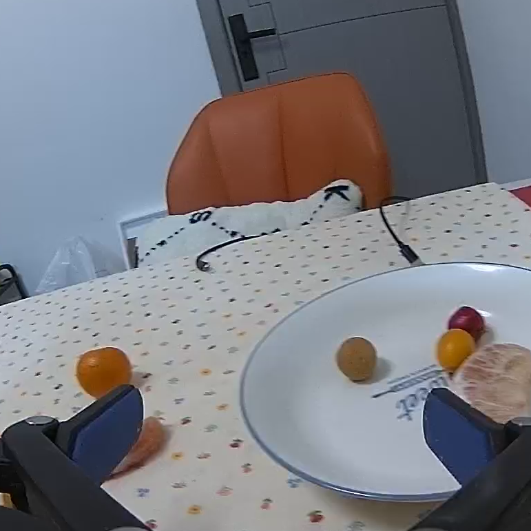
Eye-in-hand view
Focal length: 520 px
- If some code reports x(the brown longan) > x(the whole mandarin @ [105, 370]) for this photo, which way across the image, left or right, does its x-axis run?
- right
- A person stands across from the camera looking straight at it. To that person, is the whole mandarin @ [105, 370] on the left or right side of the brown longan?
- right
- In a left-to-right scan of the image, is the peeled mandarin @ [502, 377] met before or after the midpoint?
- after
